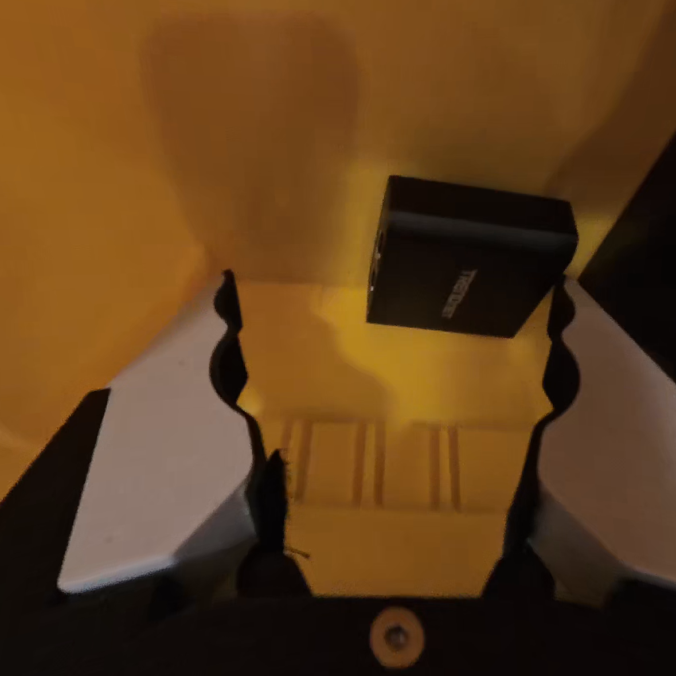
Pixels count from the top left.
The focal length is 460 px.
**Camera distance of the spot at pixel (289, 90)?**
About 10.8 centimetres.

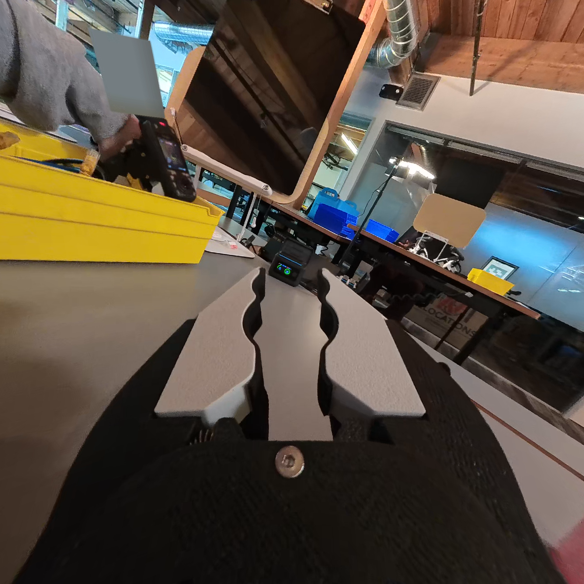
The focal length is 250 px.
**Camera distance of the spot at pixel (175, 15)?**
About 476.4 centimetres.

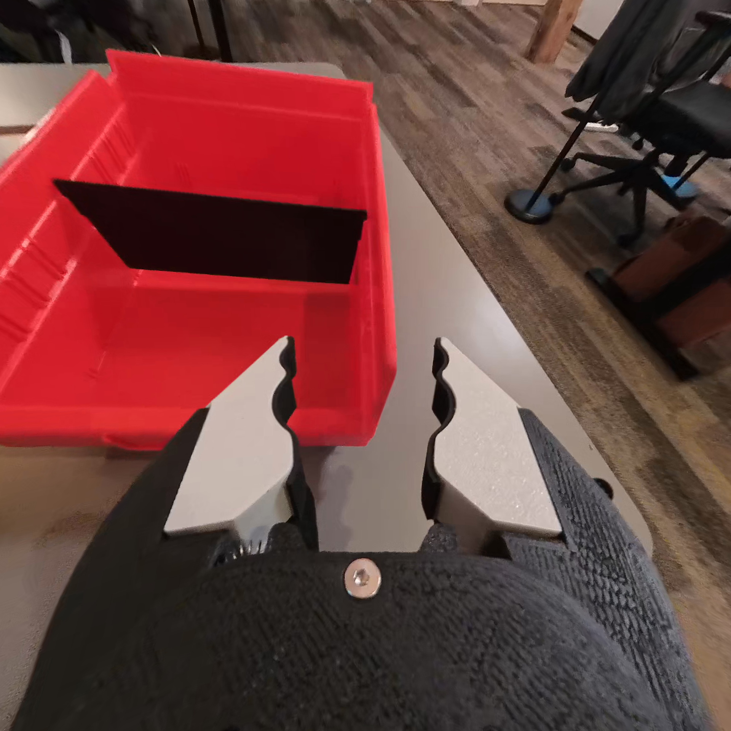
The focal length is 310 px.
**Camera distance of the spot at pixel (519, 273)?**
About 133.4 centimetres.

